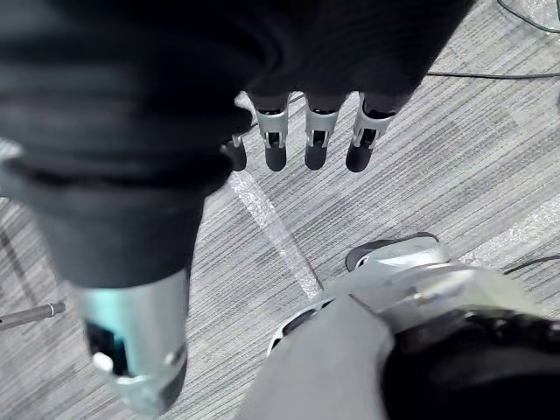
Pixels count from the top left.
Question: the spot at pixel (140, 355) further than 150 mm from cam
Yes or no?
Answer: no

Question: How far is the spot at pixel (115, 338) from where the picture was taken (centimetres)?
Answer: It's about 6.4 cm away.

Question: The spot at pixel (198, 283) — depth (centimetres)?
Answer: Looks like 71.6 cm.

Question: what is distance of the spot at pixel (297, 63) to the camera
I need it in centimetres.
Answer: Roughly 7.4 cm from the viewpoint.

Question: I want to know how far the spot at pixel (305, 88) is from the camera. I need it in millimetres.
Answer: Roughly 93 mm from the viewpoint.

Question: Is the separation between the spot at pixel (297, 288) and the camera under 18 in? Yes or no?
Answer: no

